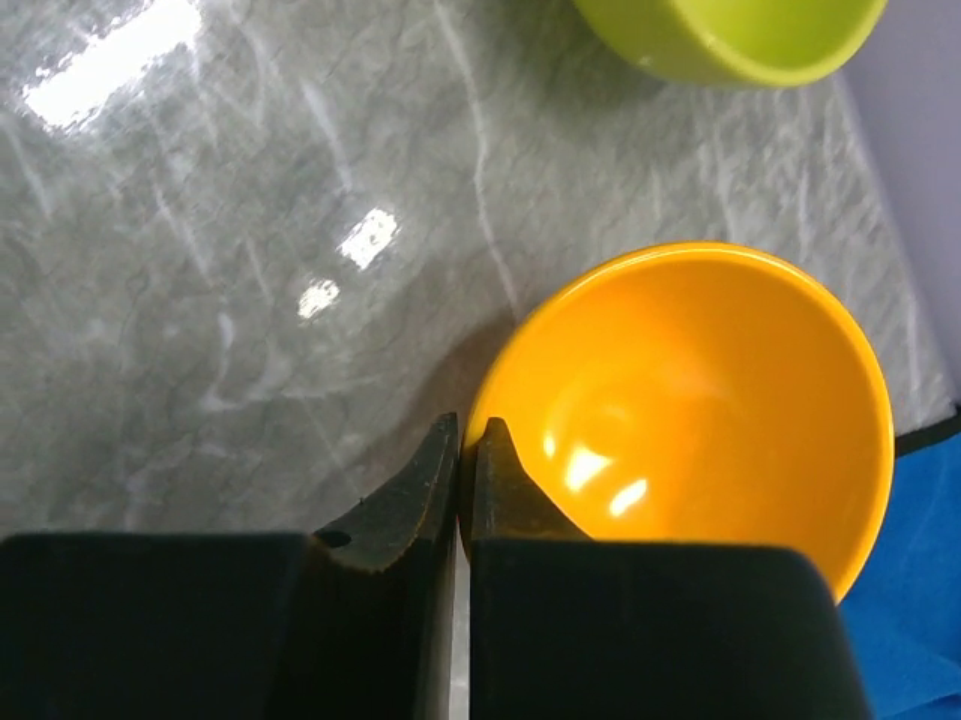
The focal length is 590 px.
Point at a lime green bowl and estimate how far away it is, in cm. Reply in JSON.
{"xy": [783, 44], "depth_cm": 16.6}
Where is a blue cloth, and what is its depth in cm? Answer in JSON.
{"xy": [903, 606], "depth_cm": 33.7}
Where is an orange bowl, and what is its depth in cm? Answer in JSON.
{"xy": [692, 396], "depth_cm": 17.4}
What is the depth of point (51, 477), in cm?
13.1
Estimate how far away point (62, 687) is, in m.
0.029
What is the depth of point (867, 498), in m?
0.151
